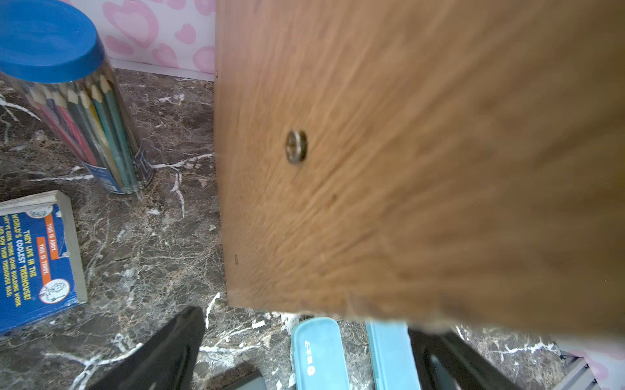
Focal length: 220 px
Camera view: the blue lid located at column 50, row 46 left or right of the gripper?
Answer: left
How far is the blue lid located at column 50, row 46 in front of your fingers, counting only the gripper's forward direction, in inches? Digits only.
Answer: 4.7
